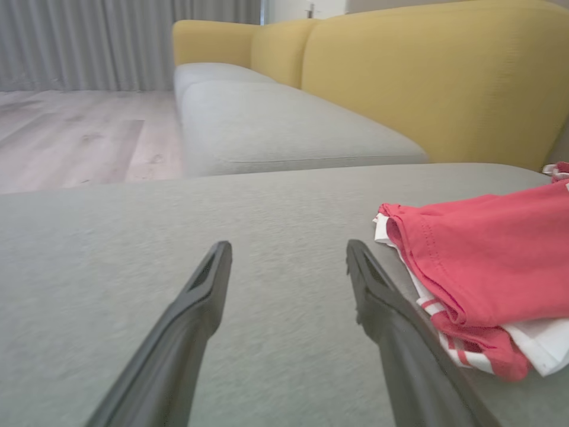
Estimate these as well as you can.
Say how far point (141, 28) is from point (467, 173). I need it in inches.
around 136.2 inches

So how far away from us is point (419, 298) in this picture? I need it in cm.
around 19.7 centimeters

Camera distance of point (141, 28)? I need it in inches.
around 113.8 inches

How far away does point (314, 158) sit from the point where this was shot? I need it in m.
around 0.597 meters

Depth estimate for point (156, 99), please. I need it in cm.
around 272.2 centimeters

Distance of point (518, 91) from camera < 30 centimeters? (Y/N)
N

